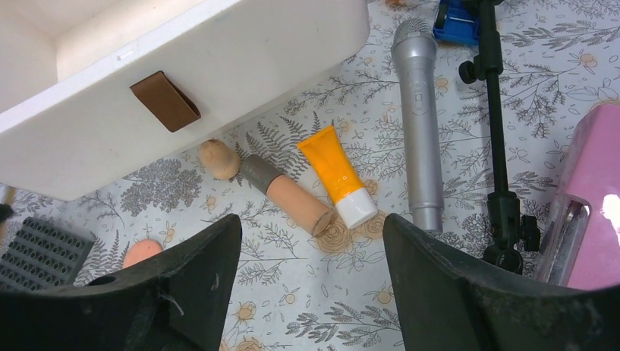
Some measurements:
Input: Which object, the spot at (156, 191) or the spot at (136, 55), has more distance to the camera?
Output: spot at (156, 191)
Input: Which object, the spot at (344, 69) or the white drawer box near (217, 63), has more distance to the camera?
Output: spot at (344, 69)
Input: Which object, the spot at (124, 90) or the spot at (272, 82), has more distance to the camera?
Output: spot at (272, 82)
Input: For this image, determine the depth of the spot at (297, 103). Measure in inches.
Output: 16.1
